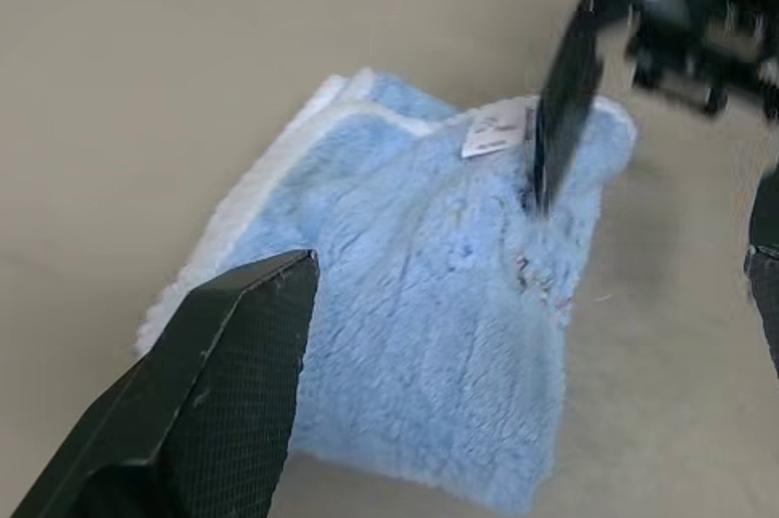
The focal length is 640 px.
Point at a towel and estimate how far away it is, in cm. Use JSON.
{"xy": [427, 346], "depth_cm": 15.8}
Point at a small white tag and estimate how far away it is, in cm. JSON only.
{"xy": [493, 131], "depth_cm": 21.2}
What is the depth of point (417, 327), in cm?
16.0
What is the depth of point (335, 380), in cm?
15.1
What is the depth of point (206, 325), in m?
0.069
